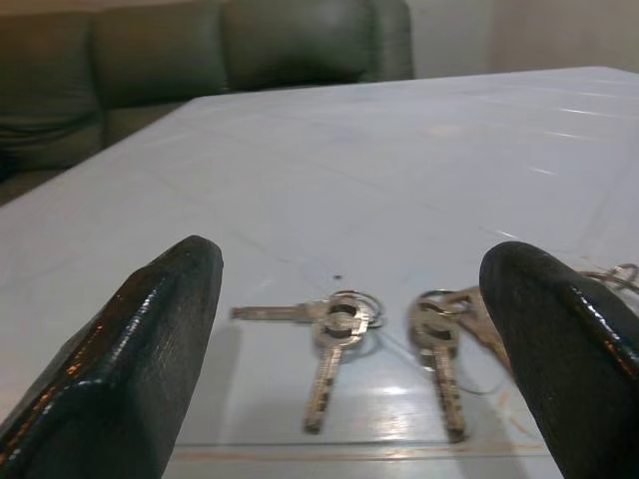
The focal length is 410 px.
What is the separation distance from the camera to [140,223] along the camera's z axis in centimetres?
25.7

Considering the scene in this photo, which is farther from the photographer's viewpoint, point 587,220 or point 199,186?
point 199,186

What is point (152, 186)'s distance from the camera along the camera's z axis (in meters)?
0.33

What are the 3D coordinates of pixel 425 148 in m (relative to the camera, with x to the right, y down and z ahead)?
(0.095, -0.074, 0.364)

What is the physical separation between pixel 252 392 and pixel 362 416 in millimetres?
37

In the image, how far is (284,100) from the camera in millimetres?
730

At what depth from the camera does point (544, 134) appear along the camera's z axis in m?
0.38

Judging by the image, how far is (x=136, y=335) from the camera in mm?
62

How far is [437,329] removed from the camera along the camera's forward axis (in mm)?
148

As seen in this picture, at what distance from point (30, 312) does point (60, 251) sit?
0.184 feet

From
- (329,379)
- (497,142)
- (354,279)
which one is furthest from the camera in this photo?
(497,142)

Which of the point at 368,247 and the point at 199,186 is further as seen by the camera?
the point at 199,186

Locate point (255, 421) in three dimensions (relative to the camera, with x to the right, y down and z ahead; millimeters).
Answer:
(-19, 58, 123)

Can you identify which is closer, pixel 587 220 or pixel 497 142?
pixel 587 220

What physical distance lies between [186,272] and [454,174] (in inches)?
10.07

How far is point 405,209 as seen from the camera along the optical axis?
9.76 inches

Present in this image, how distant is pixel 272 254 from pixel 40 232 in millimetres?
160

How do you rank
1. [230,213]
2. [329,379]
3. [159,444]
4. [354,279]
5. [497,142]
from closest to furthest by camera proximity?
[159,444], [329,379], [354,279], [230,213], [497,142]

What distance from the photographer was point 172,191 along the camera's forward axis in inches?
12.14

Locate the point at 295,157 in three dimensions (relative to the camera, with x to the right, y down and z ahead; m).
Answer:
(-0.022, -0.068, 0.373)

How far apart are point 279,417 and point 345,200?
16.6cm

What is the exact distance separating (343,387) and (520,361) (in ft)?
0.20

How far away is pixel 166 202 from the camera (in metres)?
0.29
